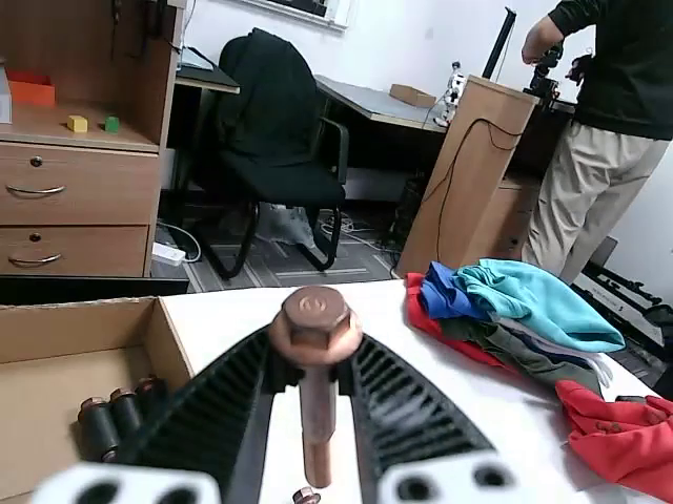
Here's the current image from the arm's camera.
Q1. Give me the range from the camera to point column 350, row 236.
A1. That's 2.22 meters.

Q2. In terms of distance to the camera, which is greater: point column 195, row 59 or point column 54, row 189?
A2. Point column 195, row 59 is the more distant one.

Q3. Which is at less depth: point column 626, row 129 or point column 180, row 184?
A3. It looks like point column 626, row 129 is nearer.

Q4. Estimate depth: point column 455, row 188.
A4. I'd estimate 1.71 meters.

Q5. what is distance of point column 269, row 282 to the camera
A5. The depth is 1.69 meters.

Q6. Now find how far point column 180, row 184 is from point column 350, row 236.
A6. Somewhere around 0.85 meters.

